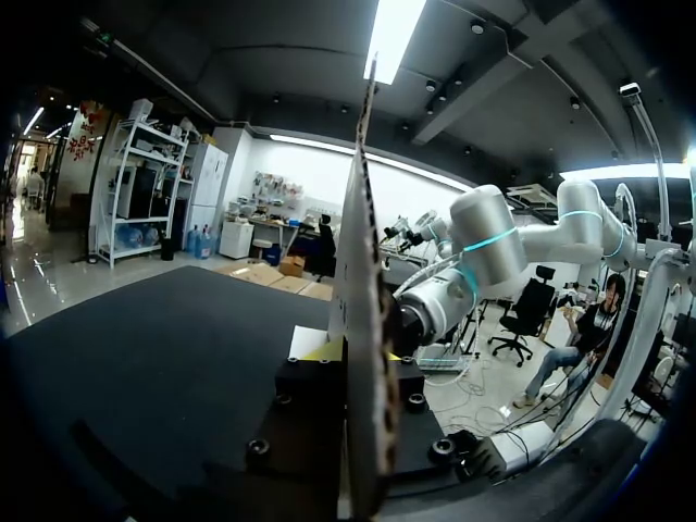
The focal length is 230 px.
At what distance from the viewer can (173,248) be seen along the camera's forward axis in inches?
110.44

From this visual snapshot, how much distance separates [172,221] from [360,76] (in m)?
3.766

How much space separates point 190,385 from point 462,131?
4.909 meters

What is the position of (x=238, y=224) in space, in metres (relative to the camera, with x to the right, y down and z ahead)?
(-1.868, -0.510, 3.523)

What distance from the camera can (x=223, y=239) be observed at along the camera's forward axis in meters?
3.577

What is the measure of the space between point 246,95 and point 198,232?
314.8 cm

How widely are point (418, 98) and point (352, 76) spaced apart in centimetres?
111.8

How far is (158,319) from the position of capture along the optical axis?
0.323 m

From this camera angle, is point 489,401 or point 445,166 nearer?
point 489,401

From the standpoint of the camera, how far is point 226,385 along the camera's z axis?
0.252 meters

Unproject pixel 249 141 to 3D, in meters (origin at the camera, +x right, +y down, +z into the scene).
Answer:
(-2.322, -2.614, 4.496)

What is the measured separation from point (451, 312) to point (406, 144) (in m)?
4.779

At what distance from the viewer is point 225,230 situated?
3.548 m

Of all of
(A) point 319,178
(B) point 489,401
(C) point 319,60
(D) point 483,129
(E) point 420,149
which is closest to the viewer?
(B) point 489,401

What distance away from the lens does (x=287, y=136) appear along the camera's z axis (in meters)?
4.483

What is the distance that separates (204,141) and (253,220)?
5.996ft

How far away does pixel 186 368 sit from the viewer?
24.7 cm

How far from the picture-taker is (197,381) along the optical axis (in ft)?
0.767

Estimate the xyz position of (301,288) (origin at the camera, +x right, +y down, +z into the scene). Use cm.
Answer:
(-33.4, 23.4, 155.6)

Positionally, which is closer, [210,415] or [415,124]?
[210,415]

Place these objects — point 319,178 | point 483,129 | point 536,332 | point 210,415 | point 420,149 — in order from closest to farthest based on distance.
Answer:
point 210,415
point 536,332
point 483,129
point 420,149
point 319,178

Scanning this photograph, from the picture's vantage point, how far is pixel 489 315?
3.842 meters

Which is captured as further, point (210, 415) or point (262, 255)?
point (262, 255)
